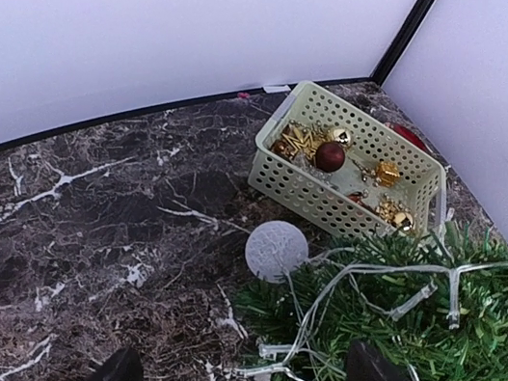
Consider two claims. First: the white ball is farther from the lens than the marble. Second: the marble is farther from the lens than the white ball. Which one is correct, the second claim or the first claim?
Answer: the second claim
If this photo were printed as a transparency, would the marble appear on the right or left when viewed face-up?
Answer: left
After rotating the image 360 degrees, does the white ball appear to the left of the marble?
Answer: no
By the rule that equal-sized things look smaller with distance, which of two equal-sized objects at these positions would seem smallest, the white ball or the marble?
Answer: the marble
